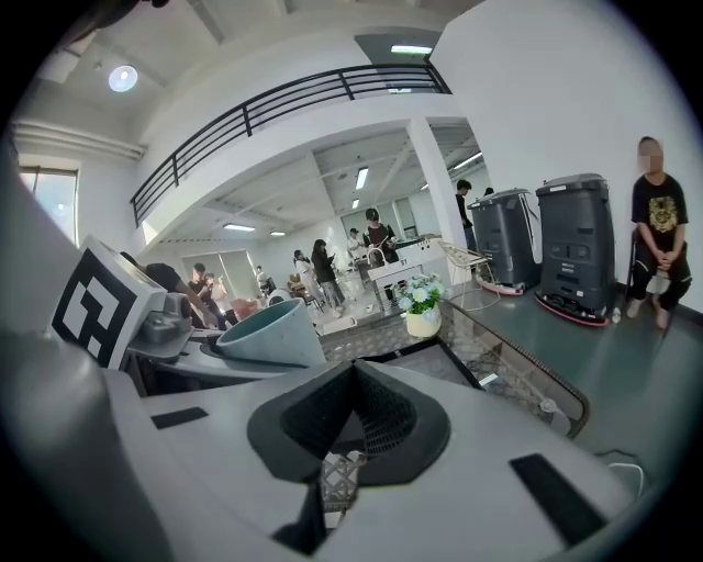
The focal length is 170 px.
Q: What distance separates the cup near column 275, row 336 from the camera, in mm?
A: Maybe 102 millimeters.
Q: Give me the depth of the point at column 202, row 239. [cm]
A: The depth is 370.9 centimeters.
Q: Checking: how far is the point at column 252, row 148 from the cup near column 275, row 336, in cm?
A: Somewhere around 257.8 centimeters.
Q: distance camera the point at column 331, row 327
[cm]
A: Roughly 177.0 centimeters.
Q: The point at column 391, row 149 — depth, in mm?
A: It's roughly 2871 millimeters from the lens.
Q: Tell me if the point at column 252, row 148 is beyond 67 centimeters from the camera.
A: yes
